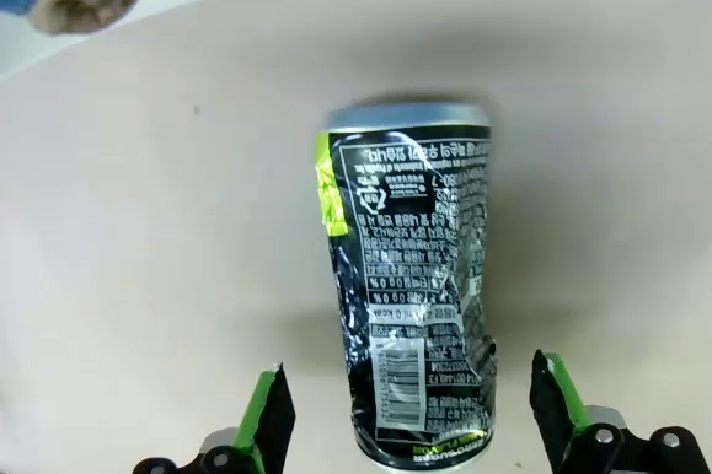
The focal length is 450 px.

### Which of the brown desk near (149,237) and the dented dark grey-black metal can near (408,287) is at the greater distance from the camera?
brown desk

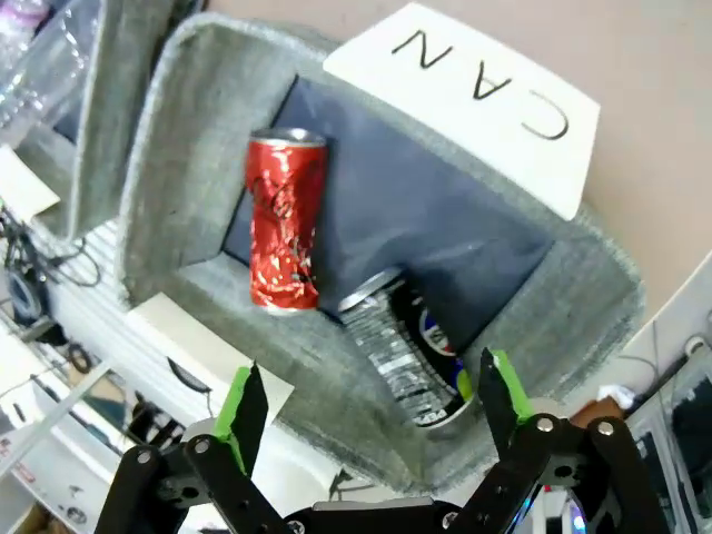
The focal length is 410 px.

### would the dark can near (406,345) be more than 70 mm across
No.

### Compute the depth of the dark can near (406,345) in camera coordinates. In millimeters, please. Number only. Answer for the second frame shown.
279

